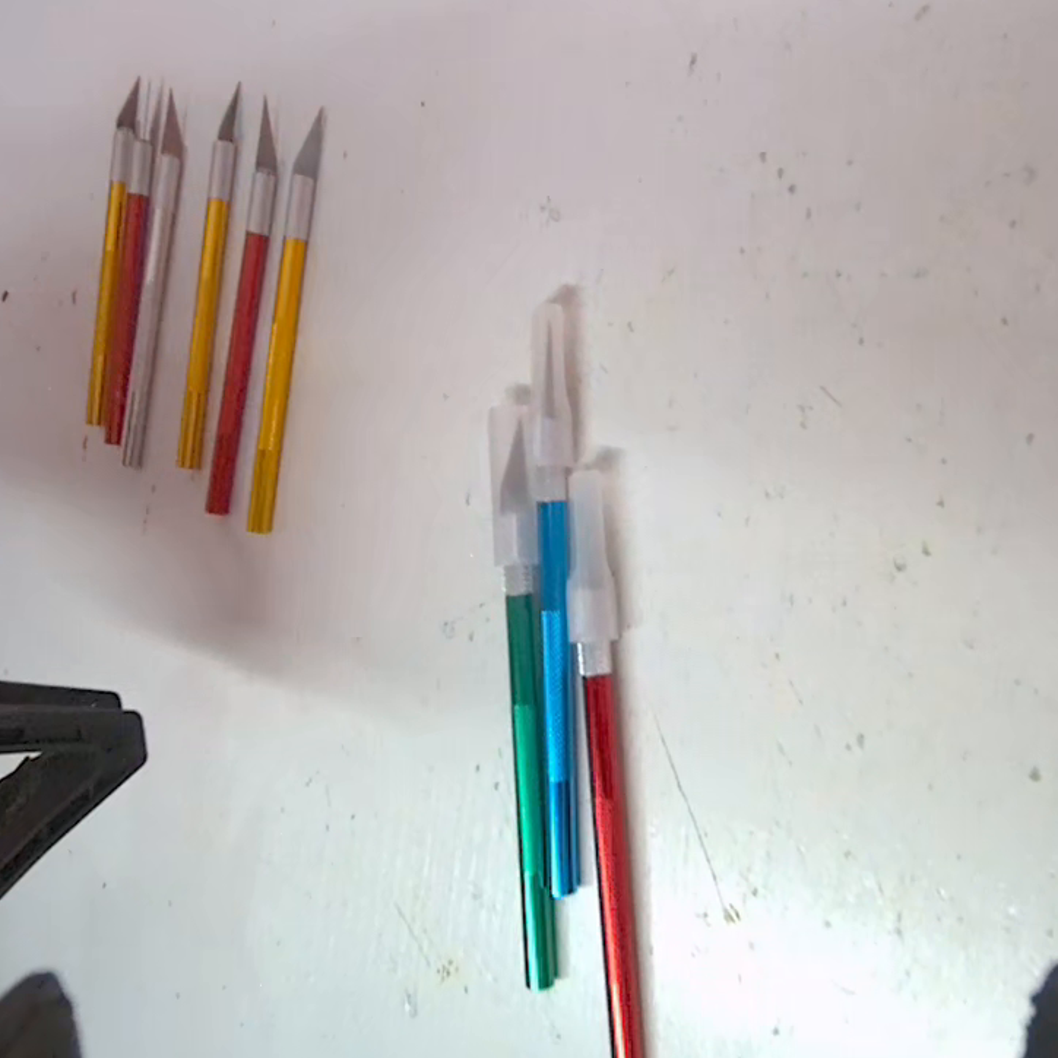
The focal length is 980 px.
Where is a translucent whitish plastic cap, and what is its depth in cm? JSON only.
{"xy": [554, 440], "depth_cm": 26.0}
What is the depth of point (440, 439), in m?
0.294
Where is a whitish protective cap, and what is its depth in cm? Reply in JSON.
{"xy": [594, 592], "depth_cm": 24.9}
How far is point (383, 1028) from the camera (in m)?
0.291
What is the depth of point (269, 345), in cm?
33.8
